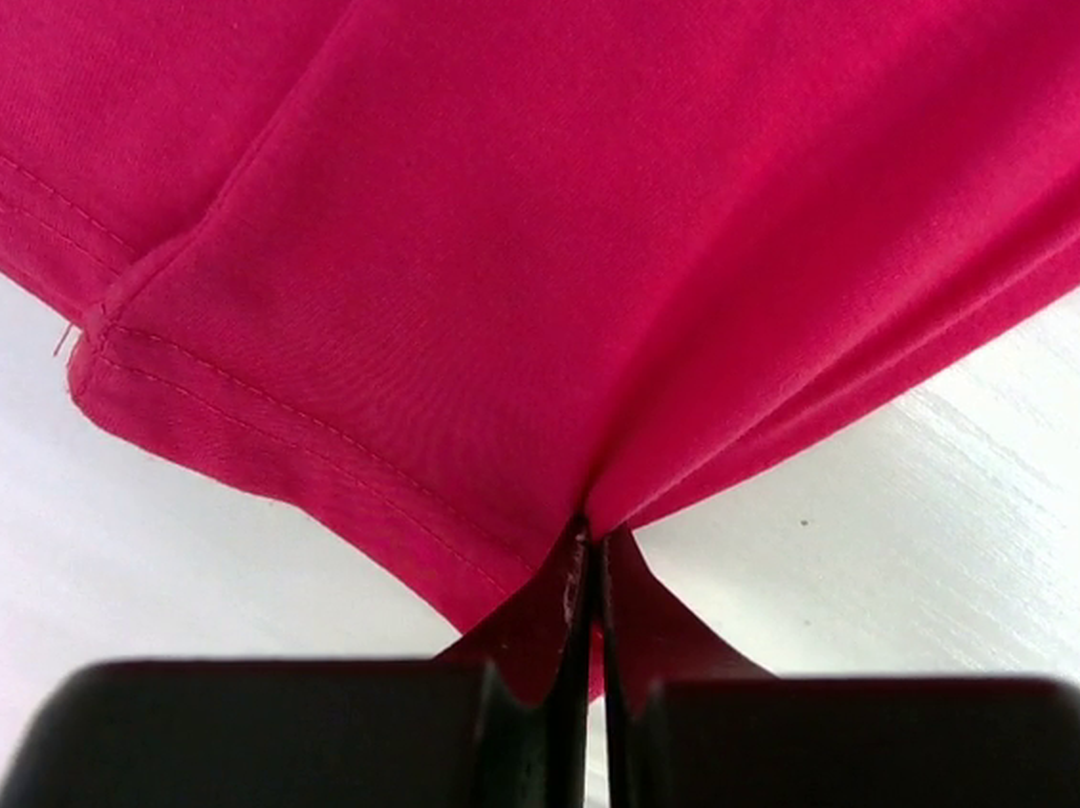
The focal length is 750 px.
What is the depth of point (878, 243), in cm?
10.8
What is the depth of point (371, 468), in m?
0.146
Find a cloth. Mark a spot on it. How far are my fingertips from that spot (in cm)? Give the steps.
Where the fingertips would meet: at (590, 530), depth ≈ 14.9 cm
Cloth: at (455, 262), depth ≈ 12.3 cm
Forward = object depth - fingertip depth = 12.3 - 14.9 = -2.6 cm
Right of the fingertips ≈ -2.2 cm
Down from the fingertips ≈ -4.7 cm
Total distance = sqrt(forward^2 + right^2 + down^2) = sqrt((-2.6)^2 + (-2.2)^2 + (-4.7)^2) = 5.8 cm
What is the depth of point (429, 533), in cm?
15.2
